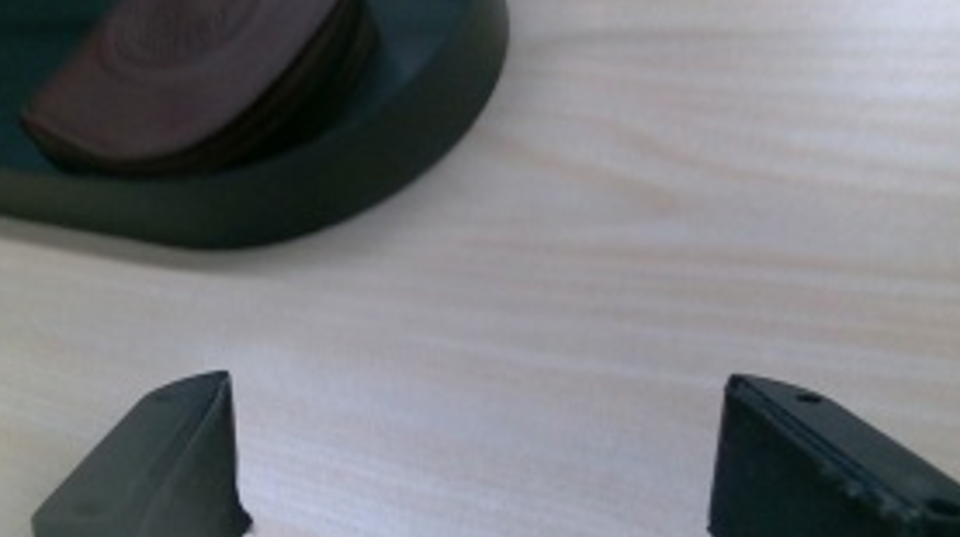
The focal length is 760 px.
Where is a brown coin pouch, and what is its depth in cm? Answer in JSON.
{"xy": [216, 64], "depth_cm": 21.1}
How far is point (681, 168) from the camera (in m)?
0.19
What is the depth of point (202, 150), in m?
0.20
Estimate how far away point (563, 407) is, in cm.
16.9
